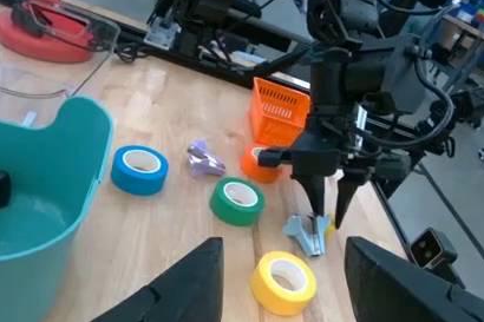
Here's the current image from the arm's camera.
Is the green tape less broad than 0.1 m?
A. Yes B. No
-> A
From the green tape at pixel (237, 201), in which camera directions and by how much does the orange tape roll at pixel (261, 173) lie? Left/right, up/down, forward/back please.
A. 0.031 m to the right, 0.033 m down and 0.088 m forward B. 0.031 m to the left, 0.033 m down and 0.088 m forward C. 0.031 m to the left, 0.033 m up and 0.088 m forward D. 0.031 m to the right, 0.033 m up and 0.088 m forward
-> D
